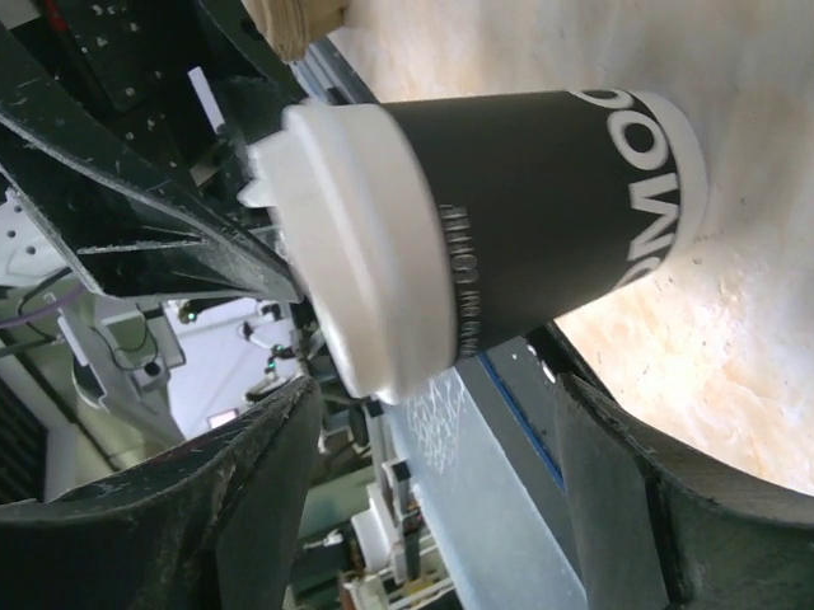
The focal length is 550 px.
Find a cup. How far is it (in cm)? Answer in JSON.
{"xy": [472, 210], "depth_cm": 12.9}
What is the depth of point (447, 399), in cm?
50.8
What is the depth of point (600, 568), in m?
0.106
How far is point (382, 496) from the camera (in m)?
0.997
